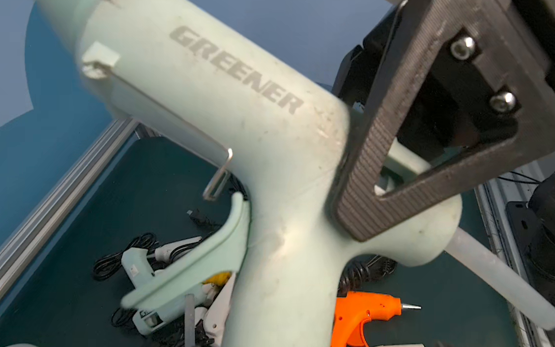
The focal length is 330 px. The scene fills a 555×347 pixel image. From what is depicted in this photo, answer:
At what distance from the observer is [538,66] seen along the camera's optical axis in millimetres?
93

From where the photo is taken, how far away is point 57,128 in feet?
1.949

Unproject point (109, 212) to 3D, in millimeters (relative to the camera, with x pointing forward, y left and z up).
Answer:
(624, 288, -62)

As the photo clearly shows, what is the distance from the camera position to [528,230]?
43.2 centimetres

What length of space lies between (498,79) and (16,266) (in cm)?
61.5

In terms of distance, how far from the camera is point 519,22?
9.2 cm

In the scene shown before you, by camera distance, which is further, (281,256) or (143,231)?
(143,231)

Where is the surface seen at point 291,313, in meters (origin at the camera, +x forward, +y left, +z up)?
(0.103, -0.005, -0.040)

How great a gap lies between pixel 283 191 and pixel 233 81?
3.6 cm

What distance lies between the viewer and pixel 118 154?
69.5cm

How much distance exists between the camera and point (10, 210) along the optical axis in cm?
53.5

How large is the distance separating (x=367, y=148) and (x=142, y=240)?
0.532m

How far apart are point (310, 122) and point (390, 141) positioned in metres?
0.026

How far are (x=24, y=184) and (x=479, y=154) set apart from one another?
0.633m

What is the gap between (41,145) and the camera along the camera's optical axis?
573mm

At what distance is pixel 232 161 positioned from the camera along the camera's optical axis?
11.3cm

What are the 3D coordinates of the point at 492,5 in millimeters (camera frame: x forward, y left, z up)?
(90, -65, 47)

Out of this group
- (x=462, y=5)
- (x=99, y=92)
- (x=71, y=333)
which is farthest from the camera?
(x=71, y=333)

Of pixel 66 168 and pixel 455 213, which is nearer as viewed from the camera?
pixel 455 213

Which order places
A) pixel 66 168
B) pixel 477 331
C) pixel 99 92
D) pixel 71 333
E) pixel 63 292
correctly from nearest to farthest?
1. pixel 99 92
2. pixel 477 331
3. pixel 71 333
4. pixel 63 292
5. pixel 66 168

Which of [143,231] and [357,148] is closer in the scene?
[357,148]

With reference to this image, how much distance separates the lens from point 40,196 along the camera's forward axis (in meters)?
0.575

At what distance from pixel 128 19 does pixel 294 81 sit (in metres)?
0.053
